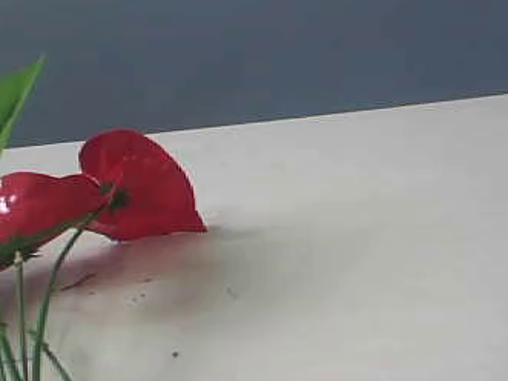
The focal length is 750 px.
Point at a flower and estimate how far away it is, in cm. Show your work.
Location: (154, 205)
Endpoints: (135, 130), (147, 235)
Size in pixels = √((147 − 135)² + (235 − 130)²) = 106 px
Physical size ≈ 7.6 cm
Depth = focal length × physical size ÷ size in pixels = 750 × 7.6 ÷ 106 = 53.8 cm
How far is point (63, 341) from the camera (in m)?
0.467
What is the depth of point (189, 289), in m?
0.503
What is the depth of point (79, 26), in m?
0.894
